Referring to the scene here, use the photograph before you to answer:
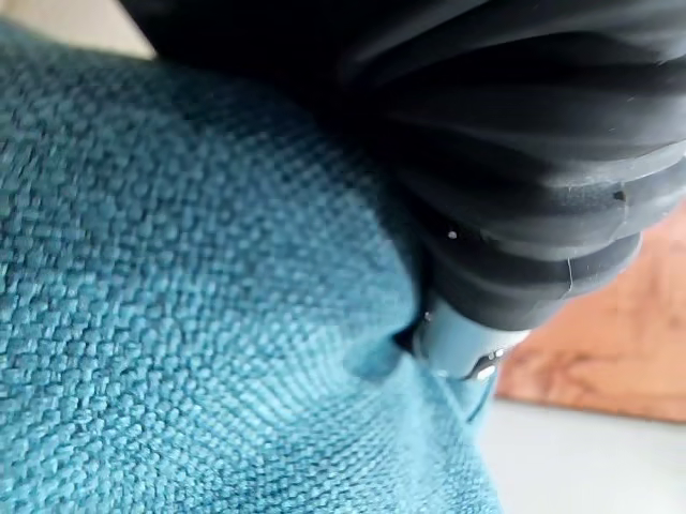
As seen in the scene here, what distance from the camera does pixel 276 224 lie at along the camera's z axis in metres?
0.065

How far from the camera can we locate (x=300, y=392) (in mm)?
73

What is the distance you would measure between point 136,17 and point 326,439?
10.2 cm

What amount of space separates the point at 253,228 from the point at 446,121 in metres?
0.040

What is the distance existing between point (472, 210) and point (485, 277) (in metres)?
0.014

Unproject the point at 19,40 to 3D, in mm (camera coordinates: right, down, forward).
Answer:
(-62, -44, 61)

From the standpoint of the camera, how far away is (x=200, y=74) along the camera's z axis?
2.68 inches

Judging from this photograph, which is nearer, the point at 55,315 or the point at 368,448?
the point at 55,315

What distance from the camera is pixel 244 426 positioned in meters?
0.070

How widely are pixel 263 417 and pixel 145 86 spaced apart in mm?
68

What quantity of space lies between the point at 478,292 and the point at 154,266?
6.4 cm

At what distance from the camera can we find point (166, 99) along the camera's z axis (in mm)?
62

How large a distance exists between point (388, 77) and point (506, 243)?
39 mm

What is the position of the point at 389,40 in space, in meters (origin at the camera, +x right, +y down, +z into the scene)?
(0.006, -0.038, 0.055)

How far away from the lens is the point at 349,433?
80 millimetres

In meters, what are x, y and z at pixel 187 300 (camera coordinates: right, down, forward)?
(-0.029, 0.004, 0.061)

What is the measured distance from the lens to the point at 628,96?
1.90 inches

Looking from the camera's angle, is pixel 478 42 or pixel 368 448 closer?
pixel 478 42

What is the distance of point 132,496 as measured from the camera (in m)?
0.065

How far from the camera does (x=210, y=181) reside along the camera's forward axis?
0.062 m
